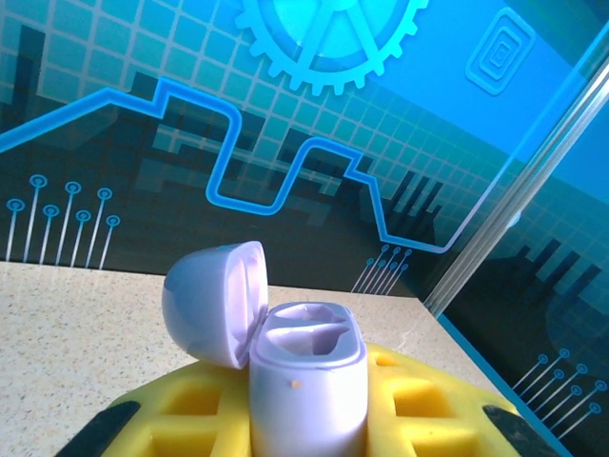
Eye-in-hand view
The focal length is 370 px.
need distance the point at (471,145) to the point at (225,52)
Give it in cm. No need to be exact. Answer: 50
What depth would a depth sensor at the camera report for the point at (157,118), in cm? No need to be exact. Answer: 47
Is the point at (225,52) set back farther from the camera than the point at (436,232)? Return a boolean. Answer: false
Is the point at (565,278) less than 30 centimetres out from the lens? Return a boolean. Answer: false
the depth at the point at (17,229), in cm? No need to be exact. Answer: 47
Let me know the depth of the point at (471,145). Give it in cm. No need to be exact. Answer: 72
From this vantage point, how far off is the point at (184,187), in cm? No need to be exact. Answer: 53
